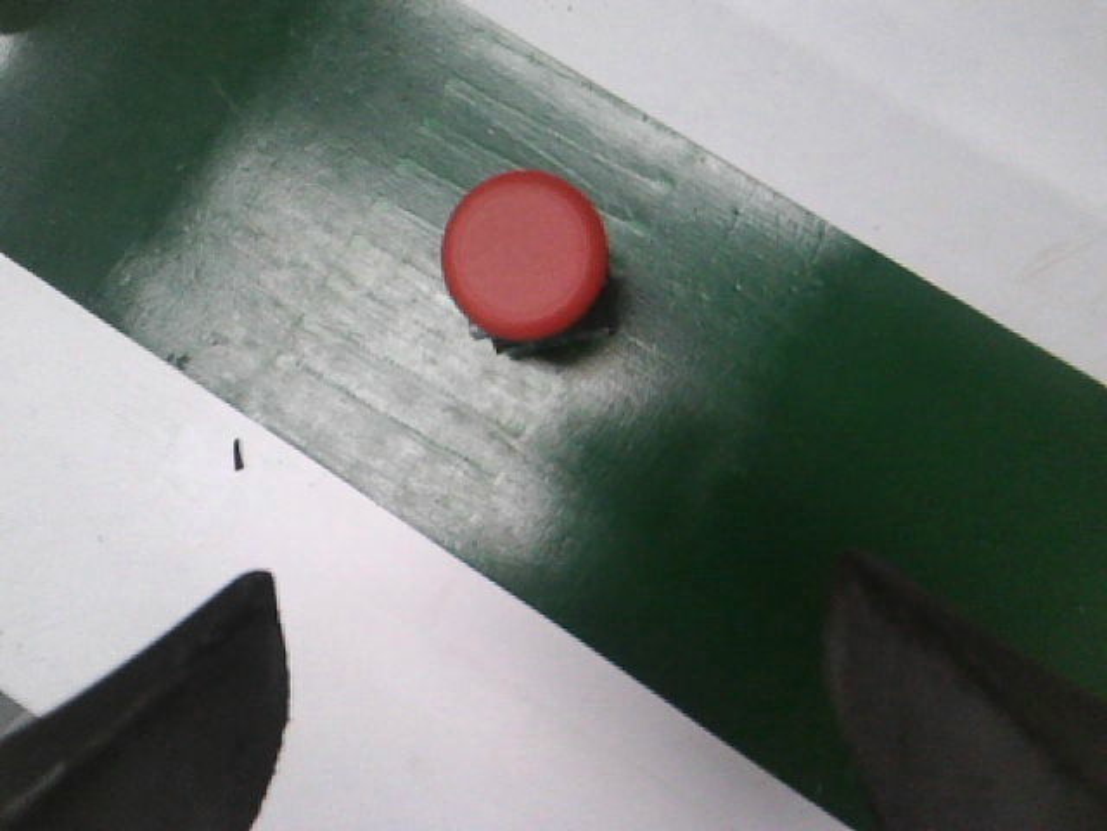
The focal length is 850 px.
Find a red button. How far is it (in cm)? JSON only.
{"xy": [524, 243], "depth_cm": 18.6}
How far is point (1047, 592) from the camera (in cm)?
24.9
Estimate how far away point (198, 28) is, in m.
0.28
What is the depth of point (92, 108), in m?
0.29
